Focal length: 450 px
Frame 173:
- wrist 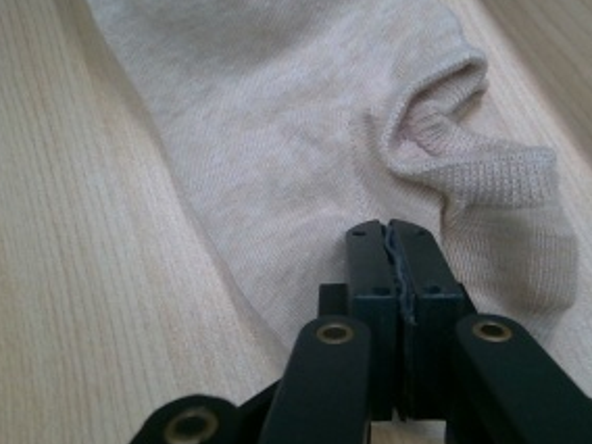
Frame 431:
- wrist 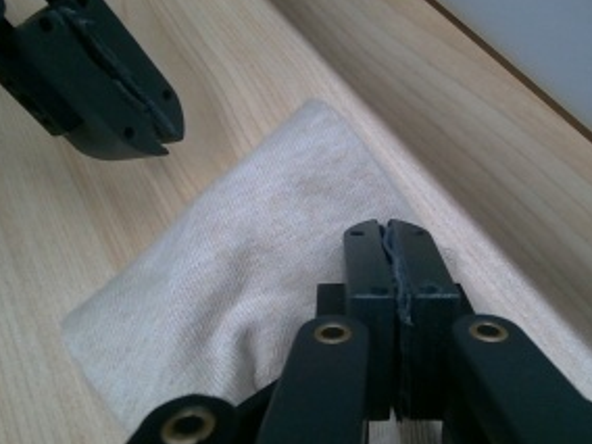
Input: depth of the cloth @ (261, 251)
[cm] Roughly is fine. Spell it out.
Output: Ten centimetres
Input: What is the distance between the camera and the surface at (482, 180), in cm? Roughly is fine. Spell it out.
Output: Thirteen centimetres
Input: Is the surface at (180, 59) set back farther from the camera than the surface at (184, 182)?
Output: Yep
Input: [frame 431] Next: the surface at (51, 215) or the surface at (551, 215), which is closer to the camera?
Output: The surface at (551, 215)
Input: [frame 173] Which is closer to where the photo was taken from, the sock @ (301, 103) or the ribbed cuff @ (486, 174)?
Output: The ribbed cuff
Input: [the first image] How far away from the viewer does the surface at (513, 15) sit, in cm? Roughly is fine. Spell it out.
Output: Thirteen centimetres
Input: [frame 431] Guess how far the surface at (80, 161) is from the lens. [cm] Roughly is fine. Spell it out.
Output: Sixteen centimetres
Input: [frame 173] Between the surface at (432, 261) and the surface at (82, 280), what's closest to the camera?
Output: The surface at (432, 261)
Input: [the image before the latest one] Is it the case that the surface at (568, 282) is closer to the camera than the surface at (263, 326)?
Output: Yep
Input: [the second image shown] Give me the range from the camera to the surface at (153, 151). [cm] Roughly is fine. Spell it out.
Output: Twelve centimetres
